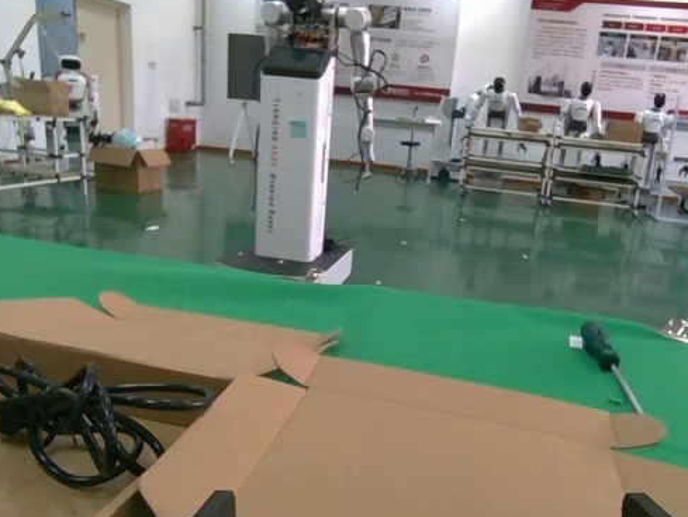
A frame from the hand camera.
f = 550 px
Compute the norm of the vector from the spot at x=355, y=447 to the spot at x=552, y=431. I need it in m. 0.15 meters.
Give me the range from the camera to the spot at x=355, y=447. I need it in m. 0.36 meters.
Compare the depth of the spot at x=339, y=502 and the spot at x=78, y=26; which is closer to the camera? The spot at x=339, y=502.
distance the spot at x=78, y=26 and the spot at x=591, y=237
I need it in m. 5.56 meters.
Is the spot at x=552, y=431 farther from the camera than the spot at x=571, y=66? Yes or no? No.
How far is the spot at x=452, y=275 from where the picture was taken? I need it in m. 3.50 meters.
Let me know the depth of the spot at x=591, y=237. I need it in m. 4.67 meters.
